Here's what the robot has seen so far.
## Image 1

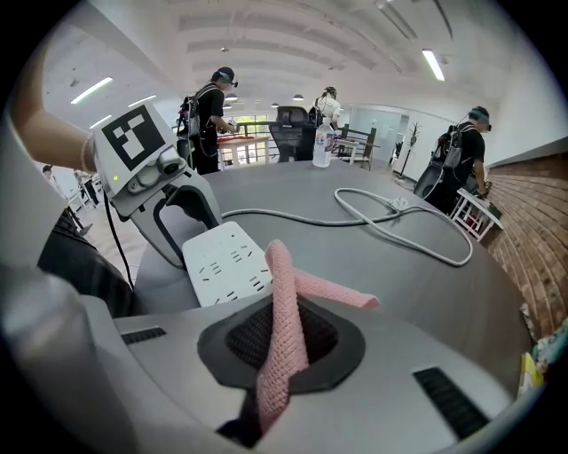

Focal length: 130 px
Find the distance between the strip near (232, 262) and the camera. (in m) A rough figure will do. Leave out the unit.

0.14

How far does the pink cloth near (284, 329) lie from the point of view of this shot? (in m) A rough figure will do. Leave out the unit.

0.07

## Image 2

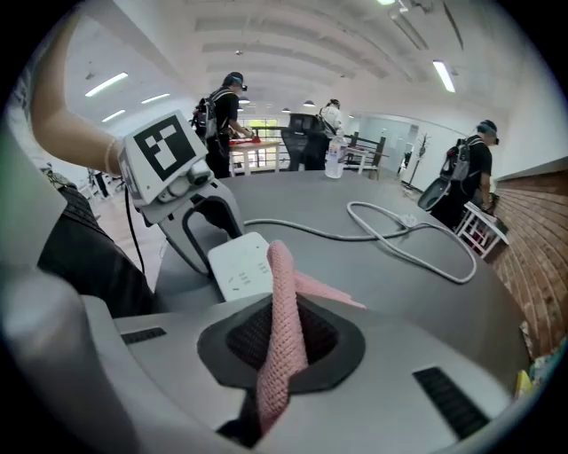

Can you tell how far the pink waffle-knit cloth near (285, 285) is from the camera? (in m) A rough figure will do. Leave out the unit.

0.09

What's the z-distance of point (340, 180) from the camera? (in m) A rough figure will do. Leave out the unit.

0.55

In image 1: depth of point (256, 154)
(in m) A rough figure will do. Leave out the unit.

3.11

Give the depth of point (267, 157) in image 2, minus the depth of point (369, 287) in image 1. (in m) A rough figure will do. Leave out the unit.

3.05

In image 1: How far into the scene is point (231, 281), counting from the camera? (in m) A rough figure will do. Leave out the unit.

0.12

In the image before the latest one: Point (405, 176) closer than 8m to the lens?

yes

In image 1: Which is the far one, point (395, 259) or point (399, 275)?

point (395, 259)

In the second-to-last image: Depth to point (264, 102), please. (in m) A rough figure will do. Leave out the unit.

3.67

